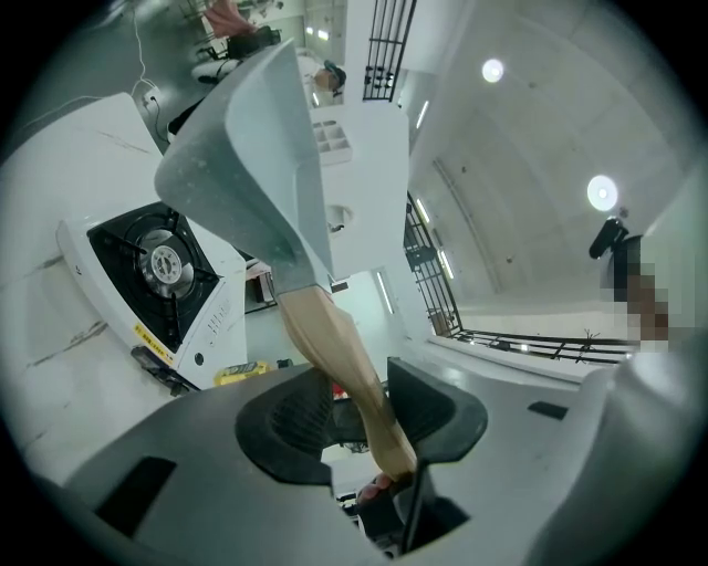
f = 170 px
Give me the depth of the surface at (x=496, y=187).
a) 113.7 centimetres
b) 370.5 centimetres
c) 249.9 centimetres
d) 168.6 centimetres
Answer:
b
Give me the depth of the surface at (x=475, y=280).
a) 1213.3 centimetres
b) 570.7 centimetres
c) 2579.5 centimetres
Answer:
b
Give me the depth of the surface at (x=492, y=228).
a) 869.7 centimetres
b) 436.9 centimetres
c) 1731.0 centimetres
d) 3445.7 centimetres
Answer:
b
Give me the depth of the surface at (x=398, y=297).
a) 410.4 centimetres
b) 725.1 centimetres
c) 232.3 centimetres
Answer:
a
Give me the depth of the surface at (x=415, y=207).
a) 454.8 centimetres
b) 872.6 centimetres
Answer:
a
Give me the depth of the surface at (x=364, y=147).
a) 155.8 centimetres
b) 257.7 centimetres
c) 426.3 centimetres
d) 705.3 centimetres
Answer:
b
